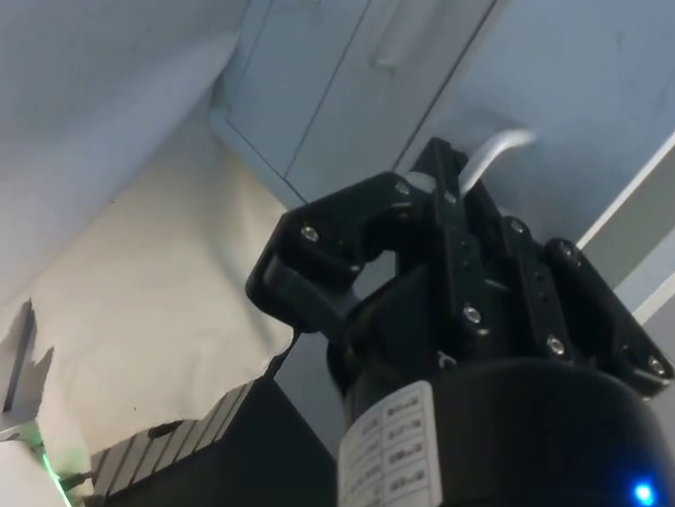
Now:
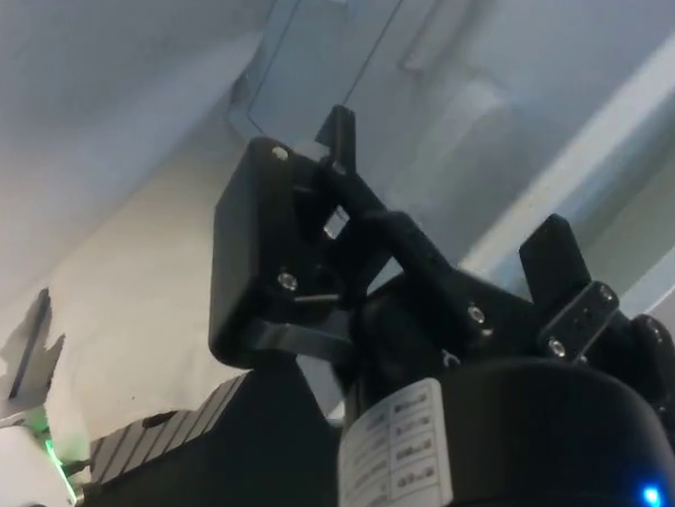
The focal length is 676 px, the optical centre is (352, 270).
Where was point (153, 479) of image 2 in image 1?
[163, 489]
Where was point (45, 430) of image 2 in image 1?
[40, 444]
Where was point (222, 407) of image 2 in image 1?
[231, 415]
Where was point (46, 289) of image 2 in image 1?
[28, 302]
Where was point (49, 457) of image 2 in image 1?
[46, 471]
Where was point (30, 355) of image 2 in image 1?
[21, 368]
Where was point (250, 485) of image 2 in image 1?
[261, 494]
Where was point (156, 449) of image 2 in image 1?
[165, 458]
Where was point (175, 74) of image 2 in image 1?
[147, 78]
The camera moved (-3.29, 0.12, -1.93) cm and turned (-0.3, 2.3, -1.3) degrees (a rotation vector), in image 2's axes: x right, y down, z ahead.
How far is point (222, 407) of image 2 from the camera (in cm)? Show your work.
Same point in image 1: (231, 415)
Lens distortion: small
Without the rotation = (231, 415) rotated by (0.3, -2.3, 1.3) degrees = (200, 409)
Disparity in x = 200 - 222 = -22 px
Pixels from centre = 200 - 352 = -152 px
Depth = (focal length * move right - pixels from centre * move ahead) / disparity = (676 * (-3.29) - (-152) * (-1.93)) / (-22) = (-2224.04 - 293.36) / (-22) = -2517.4 / (-22) = 114.4 cm
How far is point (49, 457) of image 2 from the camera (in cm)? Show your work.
Same point in image 1: (46, 471)
Lens distortion: small
Without the rotation = (46, 471) rotated by (0.3, -2.3, 1.3) degrees = (9, 464)
Disparity in x = 9 - 49 = -40 px
Pixels from centre = 9 - 352 = -343 px
Depth = (focal length * move right - pixels from centre * move ahead) / disparity = (676 * (-3.29) - (-343) * (-1.93)) / (-40) = (-2224.04 - 661.99) / (-40) = -2886.03 / (-40) = 72.2 cm
